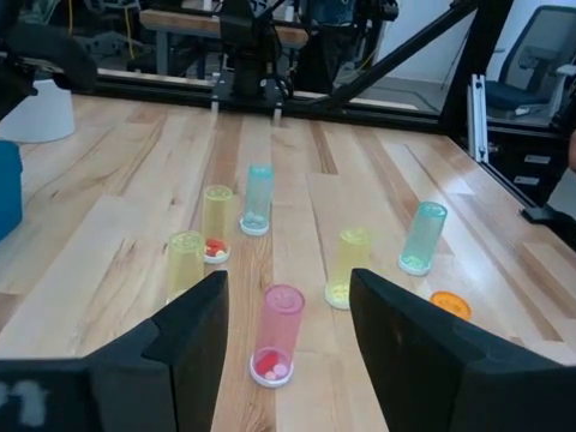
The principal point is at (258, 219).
[request] Can you work out the 3D position of the orange lid relative to the camera? Please use x right, y down, z forward and give the numbers in cm.
[reply] (11.1, 4.7, 22.2)
[request] With the camera at the origin and axes x right, y down, z forward, what are the coordinates of the pink bottle in cm?
[reply] (1.2, 4.8, 20.2)
